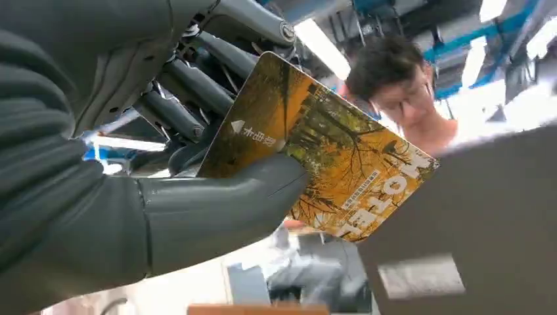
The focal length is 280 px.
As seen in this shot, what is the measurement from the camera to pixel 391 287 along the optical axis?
0.259m

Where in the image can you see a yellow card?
(328,157)
